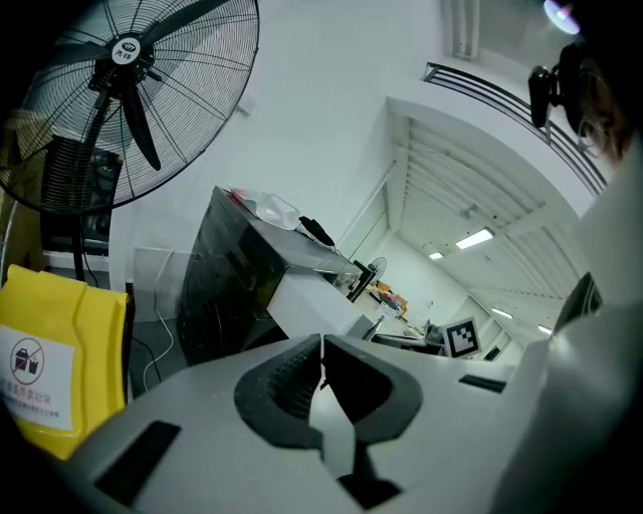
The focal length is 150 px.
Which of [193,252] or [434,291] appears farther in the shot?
[434,291]

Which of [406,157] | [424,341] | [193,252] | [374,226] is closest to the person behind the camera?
[424,341]

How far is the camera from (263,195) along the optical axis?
407 mm

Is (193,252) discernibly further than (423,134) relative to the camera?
No

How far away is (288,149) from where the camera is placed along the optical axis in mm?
852

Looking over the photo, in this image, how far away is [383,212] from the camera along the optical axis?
3.638 m

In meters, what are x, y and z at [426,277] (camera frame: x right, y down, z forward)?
(3.484, 0.630, 4.434)

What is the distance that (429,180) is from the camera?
6.730 ft

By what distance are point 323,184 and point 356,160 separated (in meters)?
0.505

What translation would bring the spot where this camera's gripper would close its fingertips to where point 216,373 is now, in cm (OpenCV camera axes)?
(-5.5, -0.1, -5.9)

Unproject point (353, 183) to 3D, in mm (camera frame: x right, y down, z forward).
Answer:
(371, -877, 1637)

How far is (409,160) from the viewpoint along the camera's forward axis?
2.003 meters

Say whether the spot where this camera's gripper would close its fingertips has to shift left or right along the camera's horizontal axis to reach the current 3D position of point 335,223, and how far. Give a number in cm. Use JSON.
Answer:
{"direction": "right", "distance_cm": 16.9}

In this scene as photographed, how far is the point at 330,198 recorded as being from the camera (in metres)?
1.502

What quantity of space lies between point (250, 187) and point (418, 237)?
4.810m

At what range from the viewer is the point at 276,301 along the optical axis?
10.91 inches

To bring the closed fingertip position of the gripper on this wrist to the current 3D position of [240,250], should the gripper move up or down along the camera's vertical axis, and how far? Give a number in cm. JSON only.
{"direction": "up", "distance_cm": 7.2}

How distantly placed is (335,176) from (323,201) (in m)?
0.269

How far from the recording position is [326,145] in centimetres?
102.4

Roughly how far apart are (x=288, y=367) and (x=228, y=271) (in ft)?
1.156

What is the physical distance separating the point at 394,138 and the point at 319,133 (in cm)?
141.7

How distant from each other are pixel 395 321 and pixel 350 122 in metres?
4.688

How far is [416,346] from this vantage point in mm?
222

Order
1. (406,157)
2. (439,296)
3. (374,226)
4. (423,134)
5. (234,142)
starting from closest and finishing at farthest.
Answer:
1. (234,142)
2. (423,134)
3. (406,157)
4. (374,226)
5. (439,296)

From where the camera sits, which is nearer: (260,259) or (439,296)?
(260,259)

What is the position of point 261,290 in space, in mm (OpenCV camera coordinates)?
(-117, 63, 285)

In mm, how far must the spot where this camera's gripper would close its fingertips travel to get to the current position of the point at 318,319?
140
